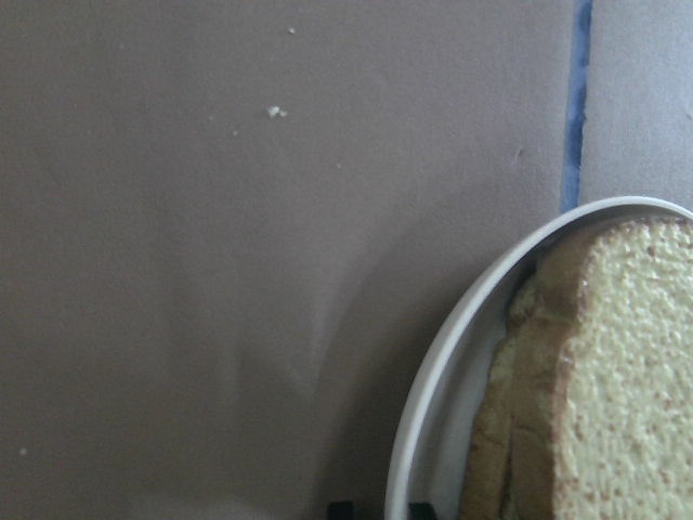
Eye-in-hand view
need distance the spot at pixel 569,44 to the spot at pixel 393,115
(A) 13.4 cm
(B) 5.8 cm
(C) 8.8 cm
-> C
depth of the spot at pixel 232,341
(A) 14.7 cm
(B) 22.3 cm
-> A
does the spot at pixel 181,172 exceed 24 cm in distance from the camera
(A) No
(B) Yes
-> A
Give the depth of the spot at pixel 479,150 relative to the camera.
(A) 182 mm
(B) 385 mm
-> A
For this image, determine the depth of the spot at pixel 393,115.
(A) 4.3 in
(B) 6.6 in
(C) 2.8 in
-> B
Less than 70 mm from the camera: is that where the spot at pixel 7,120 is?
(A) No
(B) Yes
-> A
